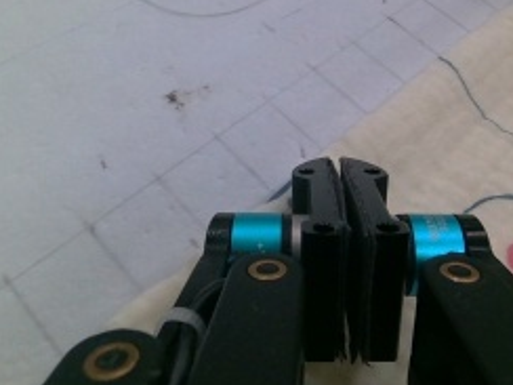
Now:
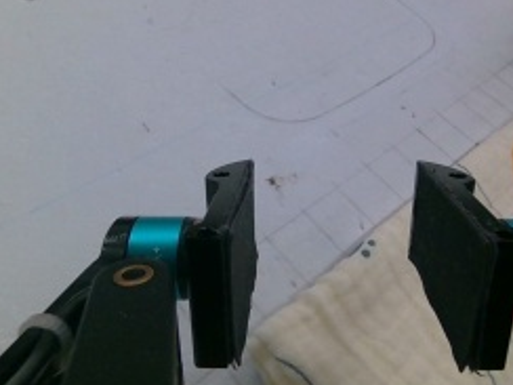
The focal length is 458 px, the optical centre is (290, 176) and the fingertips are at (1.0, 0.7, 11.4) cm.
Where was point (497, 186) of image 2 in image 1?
[495, 86]
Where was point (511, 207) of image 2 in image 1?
out of view
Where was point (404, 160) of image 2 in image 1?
[369, 59]
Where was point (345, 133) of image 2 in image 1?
[285, 27]
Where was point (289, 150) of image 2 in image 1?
[200, 54]
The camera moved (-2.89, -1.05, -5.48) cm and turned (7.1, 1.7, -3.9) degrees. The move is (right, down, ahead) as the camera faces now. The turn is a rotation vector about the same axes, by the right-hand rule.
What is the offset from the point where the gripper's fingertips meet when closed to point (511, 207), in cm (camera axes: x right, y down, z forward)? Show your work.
Same point in image 1: out of view, so can't triangulate
Estimated depth ≈ 18.9 cm
Right of the camera = (x − centre x) × depth / focal length = (511 − 290) × 18.9 / 458 = 9.1 cm
Down from the camera = (y − centre y) × depth / focal length = (207 − 176) × 18.9 / 458 = 1.3 cm
Offset = (right, down, depth) − fingertips = (9.1, 1.3, 18.9) − (1.0, 0.7, 11.4) = (8.1, 0.6, 7.5) cm
Between the fingers? no
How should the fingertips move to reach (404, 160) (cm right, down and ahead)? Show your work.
Same point in image 1: (369, 59)
Lens distortion: small
With the camera's turn undone = (369, 59) rotated by (-7.1, -1.7, 3.9) degrees = (359, 123)
Disparity in x = 359 − 404 = -45 px
Pixels from centre = 359 − 290 = 69 px
Depth = (focal length × move right − pixels from centre × move ahead) / disparity = (458 × (-2.89) − 69 × (-5.48)) / (-45) = (-1323.62 − (-378.12)) / (-45) = -945.5 / (-45) = 21.0 cm
Right of the camera = (x − centre x) × depth / focal length = (404 − 290) × 21.0 / 458 = 5.2 cm
Down from the camera = (y − centre y) × depth / focal length = (160 − 176) × 21.0 / 458 = -0.7 cm
Offset = (right, down, depth) − fingertips = (5.2, -0.7, 21.0) − (1.0, 0.7, 11.4) = (4.2, -1.4, 9.6) cm
Between the fingers? no
